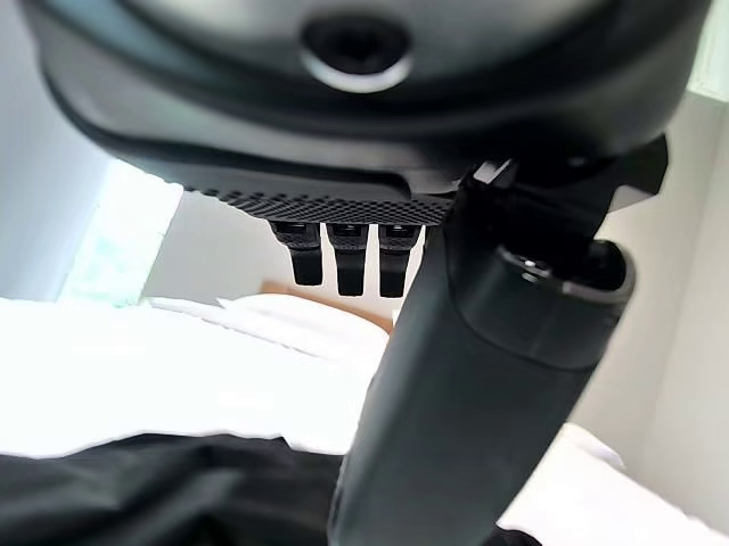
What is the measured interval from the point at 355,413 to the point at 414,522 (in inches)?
17.95

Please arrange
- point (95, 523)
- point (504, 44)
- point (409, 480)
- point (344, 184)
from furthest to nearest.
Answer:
point (95, 523) → point (409, 480) → point (344, 184) → point (504, 44)

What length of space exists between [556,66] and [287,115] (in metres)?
0.04

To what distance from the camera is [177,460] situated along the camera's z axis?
0.21 meters

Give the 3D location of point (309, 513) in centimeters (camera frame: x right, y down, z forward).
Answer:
(-4.1, 12.9, 19.6)

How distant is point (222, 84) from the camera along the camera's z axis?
0.04 meters

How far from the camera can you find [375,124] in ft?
0.16

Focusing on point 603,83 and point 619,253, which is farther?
point 619,253

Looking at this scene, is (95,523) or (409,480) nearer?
(409,480)

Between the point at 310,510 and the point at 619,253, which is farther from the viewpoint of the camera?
the point at 310,510

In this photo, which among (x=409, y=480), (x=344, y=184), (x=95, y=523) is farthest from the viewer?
(x=95, y=523)

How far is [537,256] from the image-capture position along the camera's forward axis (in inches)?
2.36

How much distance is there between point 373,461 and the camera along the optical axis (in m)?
0.09

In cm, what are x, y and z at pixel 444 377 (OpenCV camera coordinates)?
(1.2, 1.8, 6.7)

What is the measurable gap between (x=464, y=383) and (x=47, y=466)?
245mm

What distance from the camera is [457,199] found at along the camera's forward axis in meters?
0.07

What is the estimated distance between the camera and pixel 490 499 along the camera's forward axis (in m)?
0.09

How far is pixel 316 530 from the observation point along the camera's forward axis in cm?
19.1

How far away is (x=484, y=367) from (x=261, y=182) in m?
0.05

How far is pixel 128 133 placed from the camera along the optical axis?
54mm

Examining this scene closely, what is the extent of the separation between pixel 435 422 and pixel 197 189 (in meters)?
0.07

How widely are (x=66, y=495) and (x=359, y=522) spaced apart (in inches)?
6.77

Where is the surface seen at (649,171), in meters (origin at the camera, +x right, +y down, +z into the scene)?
(0.048, -0.021, 0.062)
